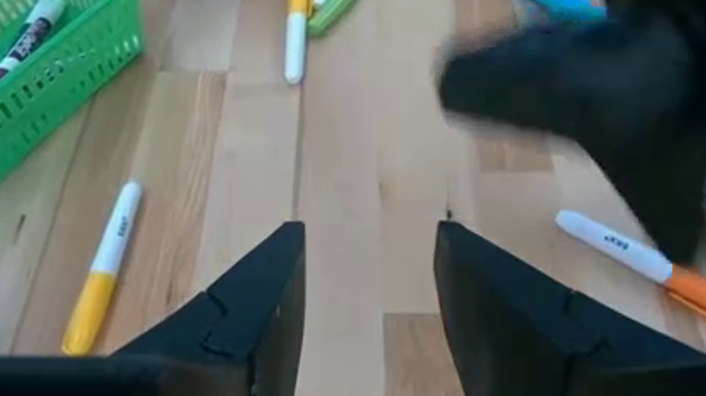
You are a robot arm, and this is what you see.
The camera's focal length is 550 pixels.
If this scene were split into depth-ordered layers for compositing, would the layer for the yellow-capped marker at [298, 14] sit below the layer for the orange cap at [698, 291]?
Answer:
yes
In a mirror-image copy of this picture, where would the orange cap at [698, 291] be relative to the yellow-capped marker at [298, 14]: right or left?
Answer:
left
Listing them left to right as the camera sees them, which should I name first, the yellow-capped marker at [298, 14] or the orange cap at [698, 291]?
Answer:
the yellow-capped marker
